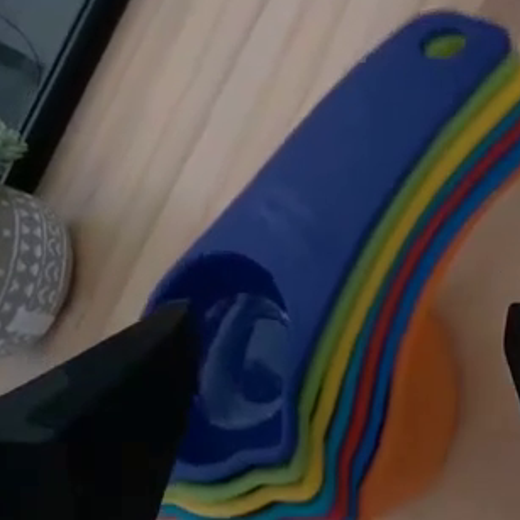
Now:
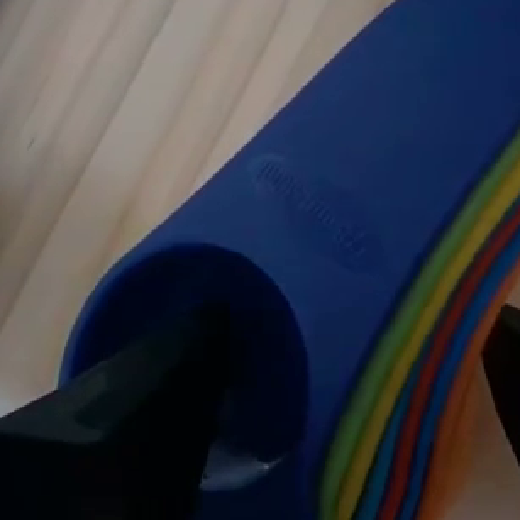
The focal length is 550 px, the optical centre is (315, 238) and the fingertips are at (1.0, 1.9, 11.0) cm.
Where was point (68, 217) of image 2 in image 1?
[152, 243]
